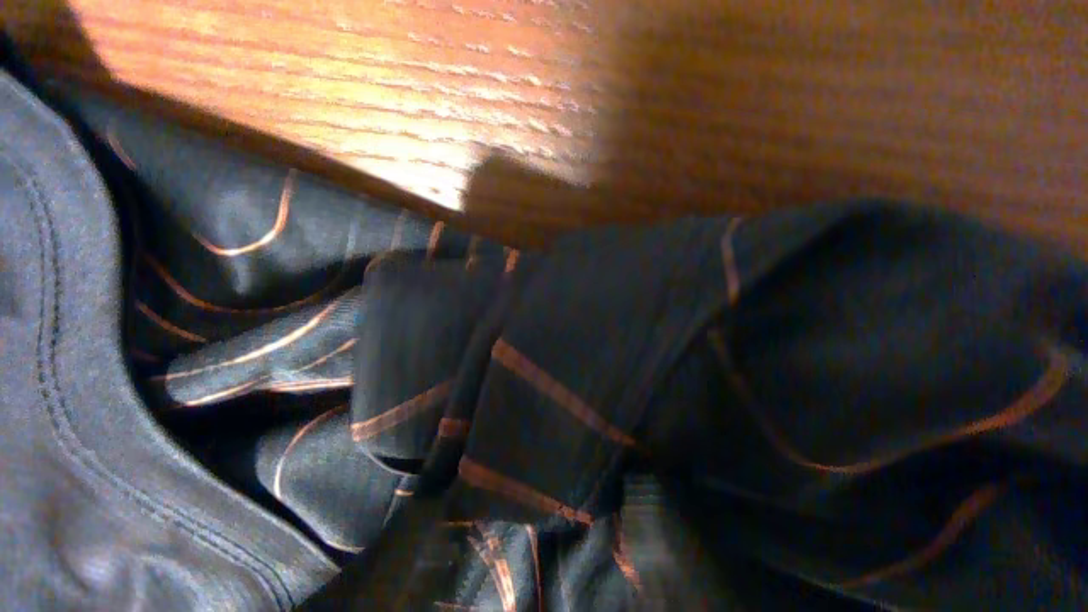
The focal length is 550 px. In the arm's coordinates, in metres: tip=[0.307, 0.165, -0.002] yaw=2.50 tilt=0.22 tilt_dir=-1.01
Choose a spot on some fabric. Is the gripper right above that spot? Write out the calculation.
Fabric: at (357, 410)
Spot straight below the gripper: (537, 506)
Error right in the image ≈ -0.027 m
Error up in the image ≈ 0.020 m
Image right, in the arm's axes = (cos(yaw), sin(yaw)) = (cos(2.50), sin(2.50)) = (-0.801, 0.598)
Image up, in the arm's axes = (-sin(yaw), cos(yaw)) = (-0.598, -0.801)
Move = error right × image right + error up × image up = -0.027 × (-0.801, 0.598) + 0.020 × (-0.598, -0.801) = (0.010, -0.032) m
New position = tip + move = (0.307, 0.165) + (0.010, -0.032) = (0.317, 0.133) m
Distance to move = √(0.010² + (-0.032)²) = 0.034 m
Lined up (within 0.02 m)? 0.034 ≥ 0.02, so no
